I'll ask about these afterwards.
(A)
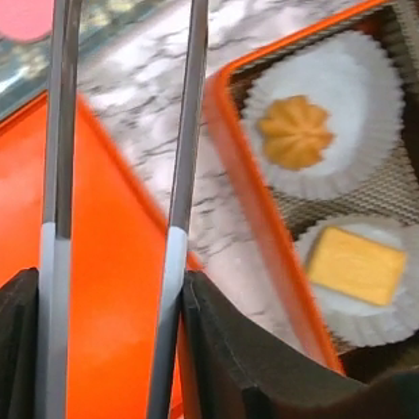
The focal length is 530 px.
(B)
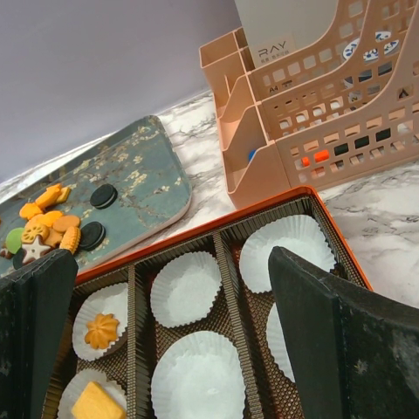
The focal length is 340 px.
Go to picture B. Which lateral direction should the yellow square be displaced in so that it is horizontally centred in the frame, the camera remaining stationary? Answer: Right.
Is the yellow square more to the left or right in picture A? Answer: Right.
